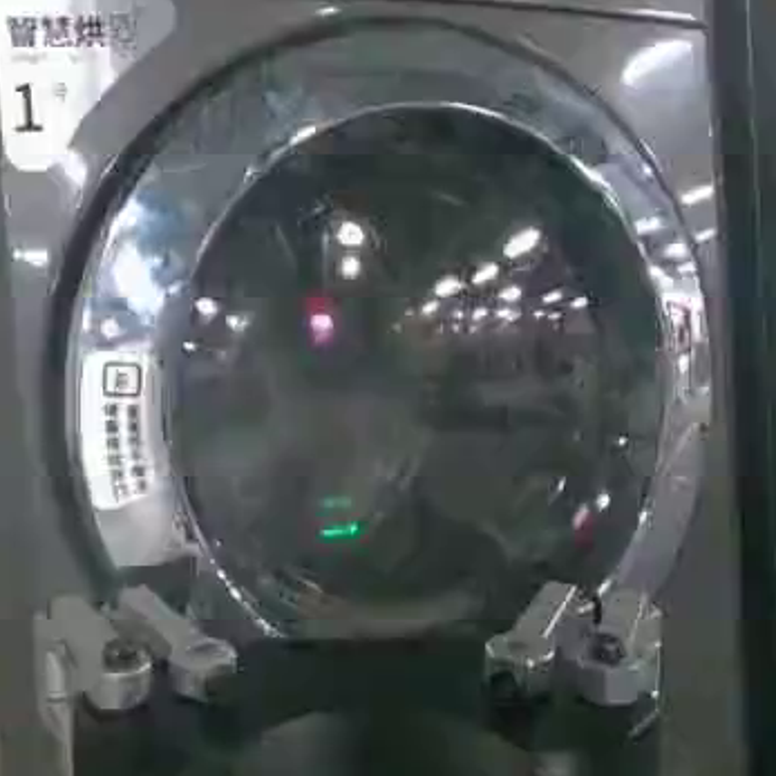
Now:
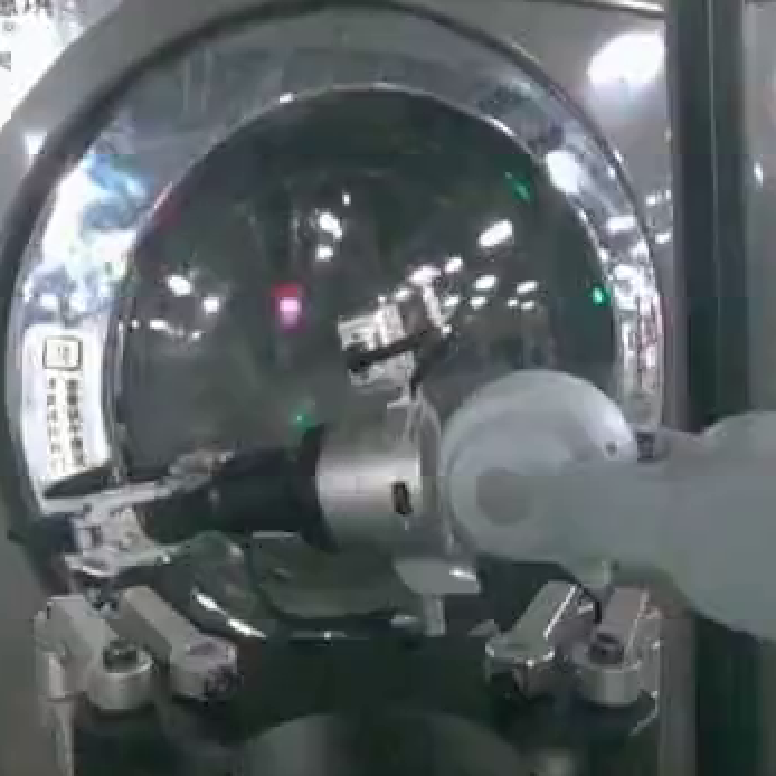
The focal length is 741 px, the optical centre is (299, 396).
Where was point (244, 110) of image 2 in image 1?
[293, 130]
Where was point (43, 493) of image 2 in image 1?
[104, 520]
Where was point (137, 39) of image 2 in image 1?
[187, 66]
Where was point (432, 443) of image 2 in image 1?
moved
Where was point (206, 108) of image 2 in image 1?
[255, 131]
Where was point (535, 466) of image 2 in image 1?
moved
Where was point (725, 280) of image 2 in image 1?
[770, 285]
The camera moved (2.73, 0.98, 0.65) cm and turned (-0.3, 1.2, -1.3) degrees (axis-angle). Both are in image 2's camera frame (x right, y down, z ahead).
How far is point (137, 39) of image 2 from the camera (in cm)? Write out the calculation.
Same point in image 1: (187, 66)
Lens distortion: small
Without the rotation = (187, 66) rotated by (0.3, -1.2, 1.3) degrees = (178, 58)
Disparity in x = 178 - 137 = 41 px
Pixels from centre = 178 - 299 = -121 px
Depth = (focal length * move right - pixels from centre * move ahead) / disparity = (741 * 2.73 - (-121) * 0.65) / 41 = (2022.93 - (-78.65)) / 41 = 2101.58 / 41 = 51.3 cm
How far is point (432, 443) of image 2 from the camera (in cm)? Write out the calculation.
Same point in image 1: it moved, so can't triangulate
Depth by eye ≈ 37.9 cm
